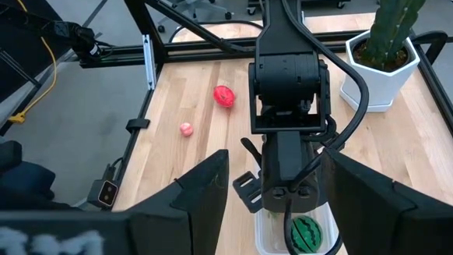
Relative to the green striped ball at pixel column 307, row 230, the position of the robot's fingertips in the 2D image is higher.
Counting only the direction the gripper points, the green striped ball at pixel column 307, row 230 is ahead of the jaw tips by 22.7 cm.
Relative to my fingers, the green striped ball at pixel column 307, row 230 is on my right.
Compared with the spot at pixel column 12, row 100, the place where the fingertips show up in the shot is lower.
